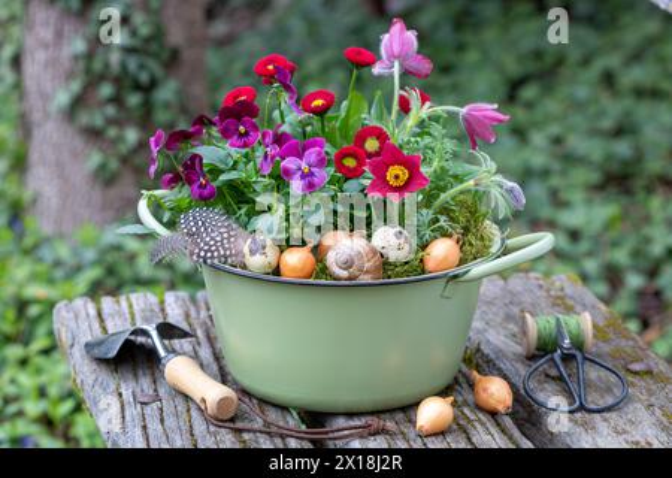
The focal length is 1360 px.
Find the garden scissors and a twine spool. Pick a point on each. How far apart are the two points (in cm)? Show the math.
Garden scissors: pixel (580, 383), depth ~ 110.2 cm
Twine spool: pixel (548, 333), depth ~ 115.6 cm
Gap across the image ~ 4.0 cm
Depth gap = 115.6 - 110.2 = 5.4 cm
Distance = sqrt(gap across the image**2 + depth gap**2) = sqrt(4.0**2 + 5.4**2) = 6.7 cm
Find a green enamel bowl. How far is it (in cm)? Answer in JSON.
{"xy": [350, 329], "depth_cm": 102.9}
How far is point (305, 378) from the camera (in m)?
1.059
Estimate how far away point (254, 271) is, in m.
1.024
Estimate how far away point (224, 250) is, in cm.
102.6
